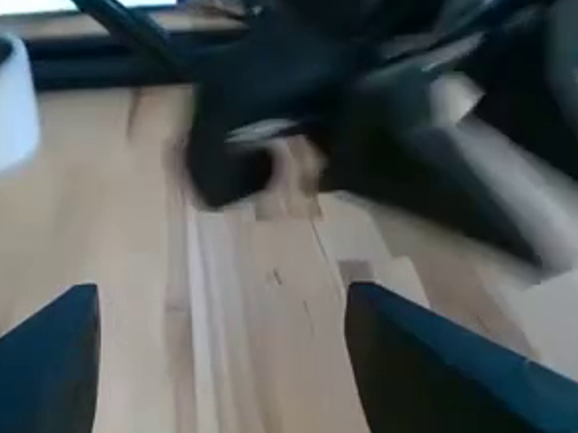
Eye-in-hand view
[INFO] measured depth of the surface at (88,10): 50.2cm
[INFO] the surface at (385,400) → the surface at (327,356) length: 25.2cm
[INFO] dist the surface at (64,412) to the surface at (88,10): 48.5cm
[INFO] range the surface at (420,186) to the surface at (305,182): 26.2cm
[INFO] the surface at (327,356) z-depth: 34.3cm
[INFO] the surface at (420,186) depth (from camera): 19.4cm
